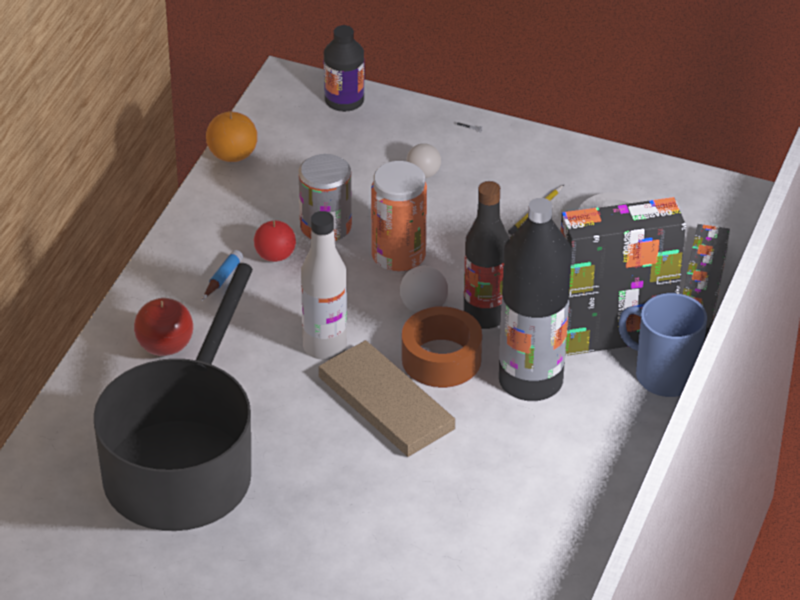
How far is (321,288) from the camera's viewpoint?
3.56 metres

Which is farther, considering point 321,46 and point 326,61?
point 321,46

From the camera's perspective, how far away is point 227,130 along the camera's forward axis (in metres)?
3.90

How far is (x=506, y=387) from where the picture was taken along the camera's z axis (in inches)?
141.74

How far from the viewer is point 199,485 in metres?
3.37

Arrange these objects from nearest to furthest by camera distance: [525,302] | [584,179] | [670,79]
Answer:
[525,302]
[584,179]
[670,79]

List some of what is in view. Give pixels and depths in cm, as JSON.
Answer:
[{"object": "pot", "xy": [177, 434], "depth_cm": 354.3}, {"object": "marker", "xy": [223, 272], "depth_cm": 375.0}]

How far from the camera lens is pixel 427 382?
142.17 inches

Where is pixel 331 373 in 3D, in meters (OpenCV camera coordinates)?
(-0.092, 0.098, 3.600)

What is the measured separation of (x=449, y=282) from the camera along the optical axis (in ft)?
12.35

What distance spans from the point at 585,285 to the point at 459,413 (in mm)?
239

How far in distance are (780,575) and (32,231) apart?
130.3cm

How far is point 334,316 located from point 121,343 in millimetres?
304

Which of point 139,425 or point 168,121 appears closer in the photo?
point 139,425

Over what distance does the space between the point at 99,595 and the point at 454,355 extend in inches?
23.10

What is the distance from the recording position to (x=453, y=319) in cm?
364.8

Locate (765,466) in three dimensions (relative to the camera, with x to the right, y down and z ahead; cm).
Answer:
(56.6, 25.8, 416.8)

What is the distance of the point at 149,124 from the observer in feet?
13.85
